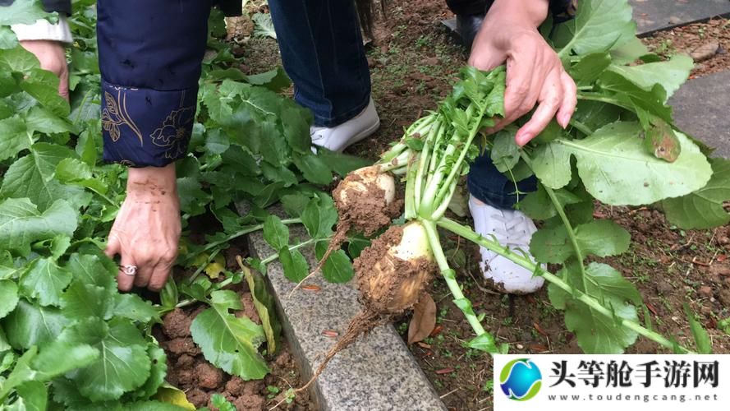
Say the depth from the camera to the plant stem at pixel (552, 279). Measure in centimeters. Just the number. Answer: 108.3
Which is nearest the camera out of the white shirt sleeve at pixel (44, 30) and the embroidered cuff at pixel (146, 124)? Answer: embroidered cuff
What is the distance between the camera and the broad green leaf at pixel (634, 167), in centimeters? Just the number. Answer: 107.1
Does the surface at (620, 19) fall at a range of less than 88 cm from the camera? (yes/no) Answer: No
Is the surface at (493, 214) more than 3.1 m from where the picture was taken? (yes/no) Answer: No
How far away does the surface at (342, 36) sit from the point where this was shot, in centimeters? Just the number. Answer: 151.7
